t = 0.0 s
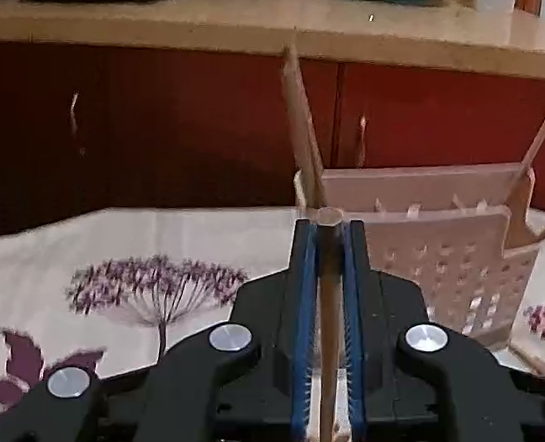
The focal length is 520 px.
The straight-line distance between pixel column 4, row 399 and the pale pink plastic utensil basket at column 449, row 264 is 0.34 metres.
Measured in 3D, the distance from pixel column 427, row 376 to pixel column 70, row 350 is 0.38 metres.
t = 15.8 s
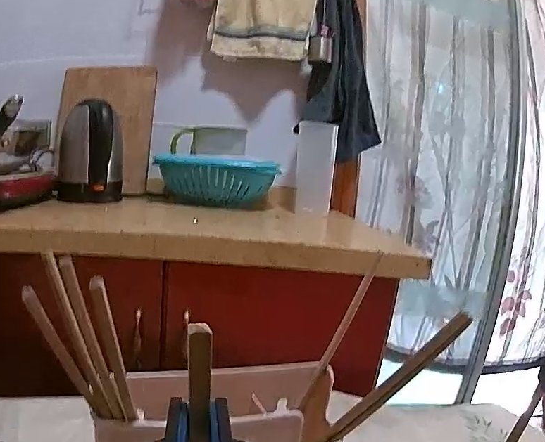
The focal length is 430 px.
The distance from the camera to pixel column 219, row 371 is 0.31 metres.
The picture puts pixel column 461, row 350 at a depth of 1.55 metres.
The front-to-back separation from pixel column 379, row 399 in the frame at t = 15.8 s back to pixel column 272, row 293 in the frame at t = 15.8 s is 0.36 metres.
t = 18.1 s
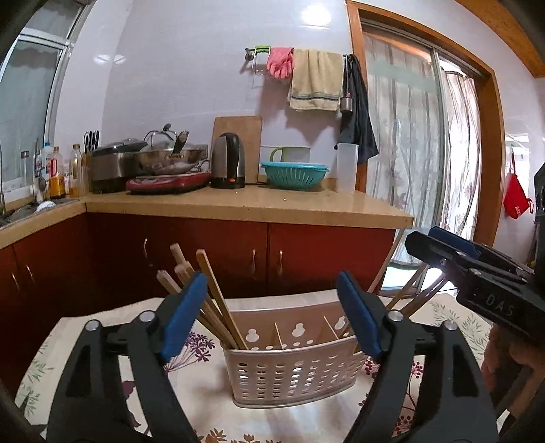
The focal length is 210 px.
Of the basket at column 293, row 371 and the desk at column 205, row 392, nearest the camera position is the basket.
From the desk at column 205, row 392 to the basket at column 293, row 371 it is 0.15 metres.
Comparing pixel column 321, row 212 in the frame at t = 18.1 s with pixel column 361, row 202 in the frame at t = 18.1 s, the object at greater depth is pixel column 361, row 202 in the frame at t = 18.1 s.
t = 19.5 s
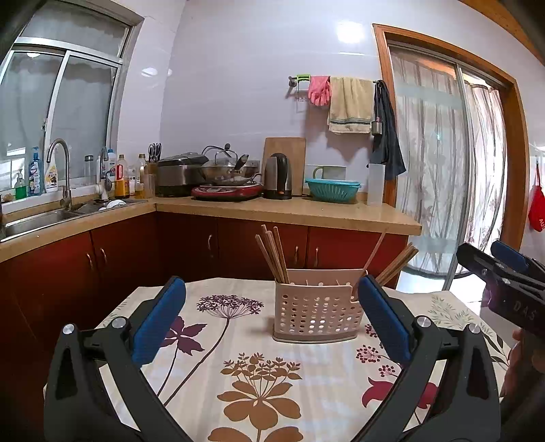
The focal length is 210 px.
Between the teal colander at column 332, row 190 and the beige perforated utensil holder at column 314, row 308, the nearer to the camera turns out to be the beige perforated utensil holder.
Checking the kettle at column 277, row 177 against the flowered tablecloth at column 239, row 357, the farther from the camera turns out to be the kettle.
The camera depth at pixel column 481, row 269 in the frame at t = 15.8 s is 1.51 metres.
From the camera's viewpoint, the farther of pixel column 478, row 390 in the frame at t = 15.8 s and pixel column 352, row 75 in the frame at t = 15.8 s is pixel column 478, row 390 in the frame at t = 15.8 s.
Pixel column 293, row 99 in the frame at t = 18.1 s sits 0.90 metres from the camera.
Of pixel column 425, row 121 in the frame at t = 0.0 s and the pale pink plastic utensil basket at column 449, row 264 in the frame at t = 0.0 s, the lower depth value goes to the pale pink plastic utensil basket at column 449, row 264 in the frame at t = 0.0 s.
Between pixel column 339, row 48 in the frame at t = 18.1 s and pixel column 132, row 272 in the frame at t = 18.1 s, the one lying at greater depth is pixel column 339, row 48 in the frame at t = 18.1 s.
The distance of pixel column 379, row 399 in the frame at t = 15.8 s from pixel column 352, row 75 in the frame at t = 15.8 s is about 0.95 metres.
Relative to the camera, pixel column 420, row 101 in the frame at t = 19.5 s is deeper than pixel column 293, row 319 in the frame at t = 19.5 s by 0.71 metres.
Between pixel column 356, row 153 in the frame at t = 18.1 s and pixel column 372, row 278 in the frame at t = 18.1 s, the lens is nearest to pixel column 372, row 278 in the frame at t = 18.1 s.
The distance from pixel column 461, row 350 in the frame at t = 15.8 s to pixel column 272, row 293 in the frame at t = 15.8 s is 1.23 metres.
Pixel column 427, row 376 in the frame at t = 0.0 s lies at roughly 0.07 metres from the camera.
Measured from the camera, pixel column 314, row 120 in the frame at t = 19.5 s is 1.16 metres away.
